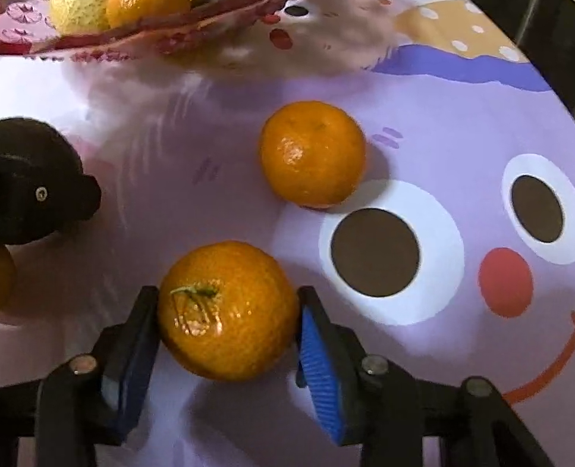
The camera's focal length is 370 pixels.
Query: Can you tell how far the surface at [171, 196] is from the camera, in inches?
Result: 6.3 in.
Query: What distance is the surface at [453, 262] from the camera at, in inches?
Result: Somewhere near 5.8 in.
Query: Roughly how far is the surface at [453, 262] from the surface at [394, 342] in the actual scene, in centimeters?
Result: 4.5 cm or so.
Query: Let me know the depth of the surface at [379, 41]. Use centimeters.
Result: Depth: 21.3 cm.
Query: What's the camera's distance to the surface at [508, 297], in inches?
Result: Estimated at 5.6 in.
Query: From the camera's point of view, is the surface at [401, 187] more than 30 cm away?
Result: no
